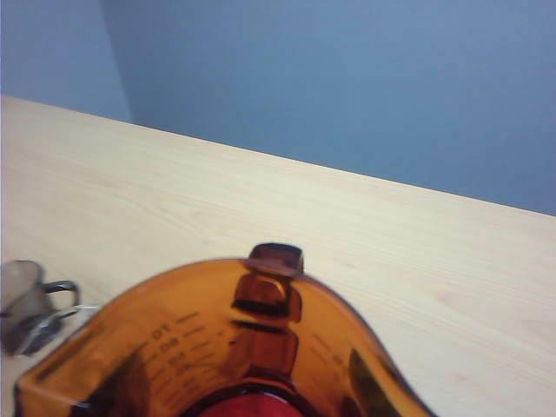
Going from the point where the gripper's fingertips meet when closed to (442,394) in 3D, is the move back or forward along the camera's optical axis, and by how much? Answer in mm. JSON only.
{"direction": "forward", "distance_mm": 197}

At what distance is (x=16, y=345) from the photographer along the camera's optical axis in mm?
330

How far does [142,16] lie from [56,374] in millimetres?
2336

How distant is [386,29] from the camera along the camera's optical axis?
1.44m

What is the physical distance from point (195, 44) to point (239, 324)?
2.08 meters

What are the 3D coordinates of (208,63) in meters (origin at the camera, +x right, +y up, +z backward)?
(-0.367, 0.711, -1.965)

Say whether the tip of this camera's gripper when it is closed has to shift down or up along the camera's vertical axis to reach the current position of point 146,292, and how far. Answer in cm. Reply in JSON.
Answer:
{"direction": "up", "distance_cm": 2.0}

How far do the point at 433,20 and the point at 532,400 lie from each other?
1.36 m

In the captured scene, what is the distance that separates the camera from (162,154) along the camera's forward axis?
66.6 cm

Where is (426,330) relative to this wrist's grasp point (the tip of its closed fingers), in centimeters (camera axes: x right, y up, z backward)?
(13.2, -6.9, -24.5)

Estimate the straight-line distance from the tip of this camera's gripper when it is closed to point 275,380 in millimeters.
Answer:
9

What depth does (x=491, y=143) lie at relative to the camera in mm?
1455

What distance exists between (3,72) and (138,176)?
1826mm

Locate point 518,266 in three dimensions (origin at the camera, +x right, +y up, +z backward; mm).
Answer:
(238, -60, -402)

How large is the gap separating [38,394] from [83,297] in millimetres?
368

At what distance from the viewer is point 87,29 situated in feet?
7.37

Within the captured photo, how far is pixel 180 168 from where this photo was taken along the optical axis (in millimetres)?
619

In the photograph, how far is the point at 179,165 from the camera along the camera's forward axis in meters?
0.63

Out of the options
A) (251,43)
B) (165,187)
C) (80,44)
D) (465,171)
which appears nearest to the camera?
(165,187)

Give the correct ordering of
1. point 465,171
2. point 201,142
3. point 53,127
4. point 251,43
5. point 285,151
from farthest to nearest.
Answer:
point 285,151, point 251,43, point 465,171, point 53,127, point 201,142

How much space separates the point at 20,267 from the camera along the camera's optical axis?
1.134 feet

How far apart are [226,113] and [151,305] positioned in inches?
81.52

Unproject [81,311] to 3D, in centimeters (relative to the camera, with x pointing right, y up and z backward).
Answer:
(-18.7, -9.7, -36.8)

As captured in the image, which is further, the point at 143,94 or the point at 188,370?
the point at 143,94

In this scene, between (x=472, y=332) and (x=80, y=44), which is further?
(x=80, y=44)

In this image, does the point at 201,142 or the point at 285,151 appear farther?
the point at 285,151

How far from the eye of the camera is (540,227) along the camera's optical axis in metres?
0.46
